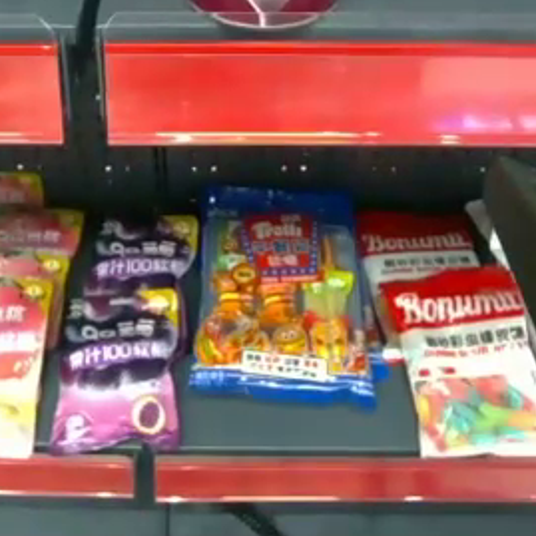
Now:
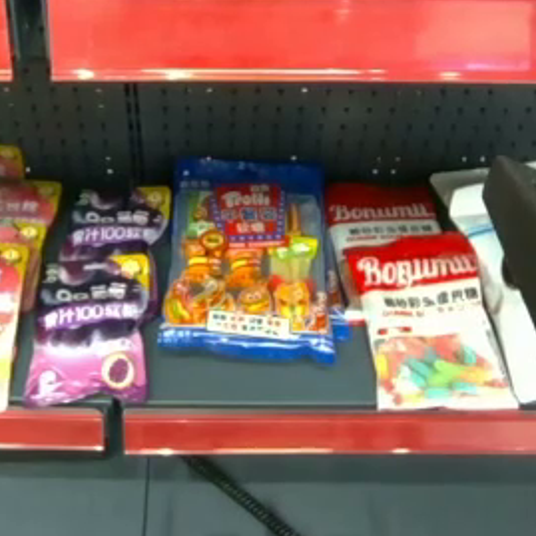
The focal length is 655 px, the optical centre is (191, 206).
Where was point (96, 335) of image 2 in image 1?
[125, 377]
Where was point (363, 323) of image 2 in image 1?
[403, 363]
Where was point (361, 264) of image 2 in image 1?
[400, 300]
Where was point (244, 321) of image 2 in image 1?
[279, 362]
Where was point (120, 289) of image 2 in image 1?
[148, 326]
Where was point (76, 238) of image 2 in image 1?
[101, 270]
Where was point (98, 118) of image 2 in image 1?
hidden
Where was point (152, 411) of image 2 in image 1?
[185, 457]
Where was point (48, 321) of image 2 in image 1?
[74, 361]
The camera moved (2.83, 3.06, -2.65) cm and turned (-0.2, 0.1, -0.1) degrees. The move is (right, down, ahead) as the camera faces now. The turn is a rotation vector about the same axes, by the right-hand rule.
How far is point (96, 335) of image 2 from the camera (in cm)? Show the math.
Same point in image 1: (125, 377)
Lens distortion: small
Without the rotation = (125, 377) rotated by (0.2, -0.1, 0.1) degrees = (124, 374)
Shift in y = 374 - 335 = 39 px
Pixels from centre = 374 - 206 = 168 px
Depth = (focal length * move down - pixels from centre * move ahead) / shift = (655 * 3.06 - 168 * (-2.65)) / 39 = (2004.3 - (-445.2)) / 39 = 2449.5 / 39 = 62.8 cm
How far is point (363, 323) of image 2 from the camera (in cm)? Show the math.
Same point in image 1: (403, 363)
Lens distortion: small
Without the rotation = (403, 363) rotated by (0.2, -0.1, 0.1) degrees = (401, 361)
Shift in x = 401 - 363 = 38 px
Pixels from centre = 401 - 191 = 210 px
Depth = (focal length * move right - pixels from centre * move ahead) / shift = (655 * 2.83 - 210 * (-2.65)) / 38 = (1853.65 - (-556.5)) / 38 = 2410.15 / 38 = 63.4 cm
